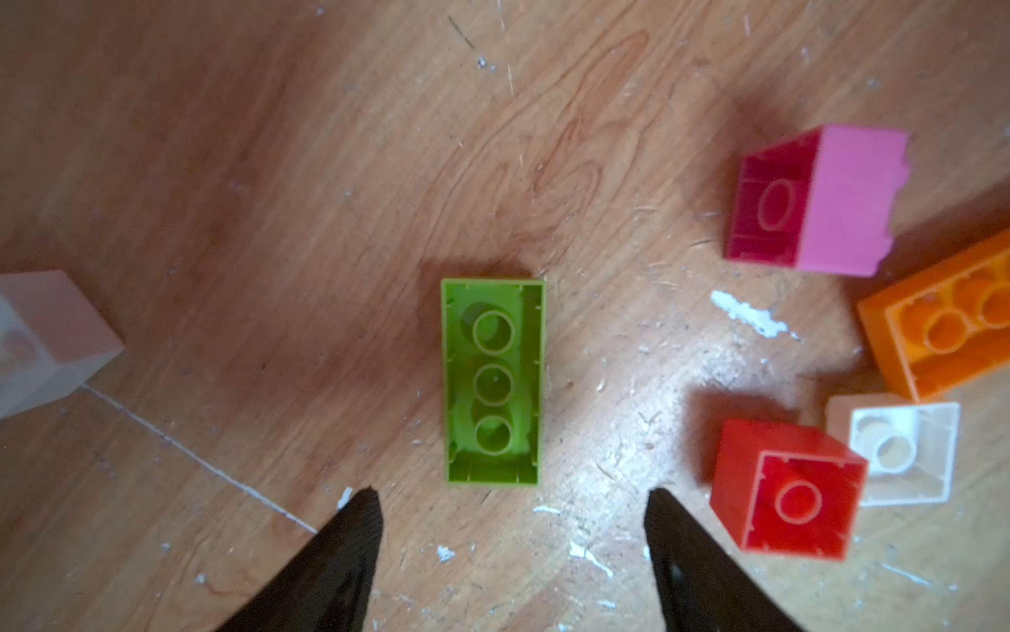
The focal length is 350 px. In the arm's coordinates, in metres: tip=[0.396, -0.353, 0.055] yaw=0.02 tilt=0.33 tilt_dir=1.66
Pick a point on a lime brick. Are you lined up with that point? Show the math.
Lime brick: pixel (493, 381)
Where the gripper would land: (512, 457)
Error right in the image ≈ -0.005 m
Error up in the image ≈ 0.025 m
Image right, in the arm's axes = (cos(yaw), sin(yaw)) = (cos(0.02), sin(0.02)) = (1.000, 0.020)
Image up, in the arm's axes = (-sin(yaw), cos(yaw)) = (-0.020, 1.000)
Move = error right × image right + error up × image up = -0.005 × (1.000, 0.020) + 0.025 × (-0.020, 1.000) = (-0.005, 0.025) m
Goal = tip + move = (0.396, -0.353) + (-0.005, 0.025) = (0.391, -0.328) m
Length of the move = √((-0.005)² + 0.025²) = 0.025 m
Lined up (within 0.02 m)? 0.025 ≥ 0.02, so no
